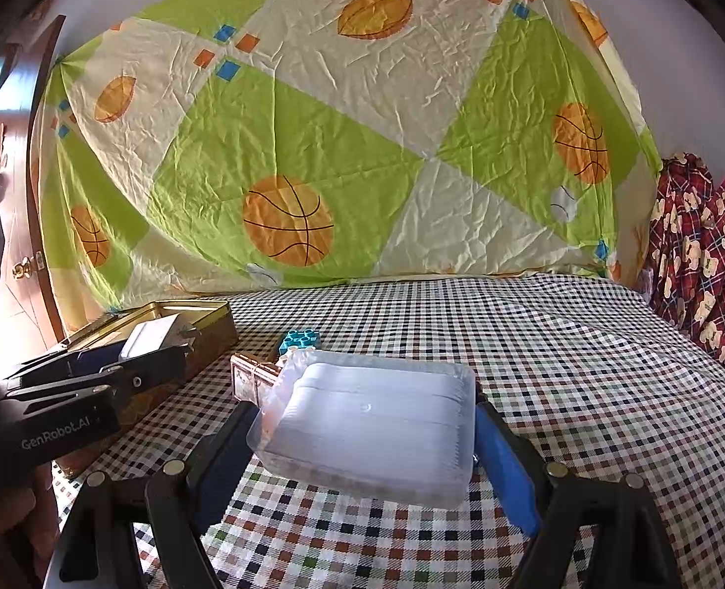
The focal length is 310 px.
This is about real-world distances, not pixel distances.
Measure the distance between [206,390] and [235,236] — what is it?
0.312 meters

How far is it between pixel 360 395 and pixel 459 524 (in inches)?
3.74

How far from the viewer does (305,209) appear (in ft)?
1.563

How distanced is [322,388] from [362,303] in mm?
332

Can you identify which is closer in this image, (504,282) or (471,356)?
(471,356)

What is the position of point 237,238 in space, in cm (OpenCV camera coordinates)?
(-21.7, -10.2, 49.5)

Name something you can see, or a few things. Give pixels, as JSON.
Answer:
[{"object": "clear plastic box", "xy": [375, 422]}]

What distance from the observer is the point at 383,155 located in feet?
1.464

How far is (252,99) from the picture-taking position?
0.418 m

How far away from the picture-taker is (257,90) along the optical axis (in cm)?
41.2

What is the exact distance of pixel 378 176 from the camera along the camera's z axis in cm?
45.6

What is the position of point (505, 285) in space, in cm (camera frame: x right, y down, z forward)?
(23.2, -1.9, 45.8)

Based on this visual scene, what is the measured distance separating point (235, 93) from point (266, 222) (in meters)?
0.252

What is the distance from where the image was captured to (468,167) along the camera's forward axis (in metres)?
0.442

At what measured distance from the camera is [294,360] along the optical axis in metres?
0.130

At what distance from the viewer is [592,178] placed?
0.411 meters

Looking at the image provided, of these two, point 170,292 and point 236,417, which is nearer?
point 236,417

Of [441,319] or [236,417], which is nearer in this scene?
[236,417]
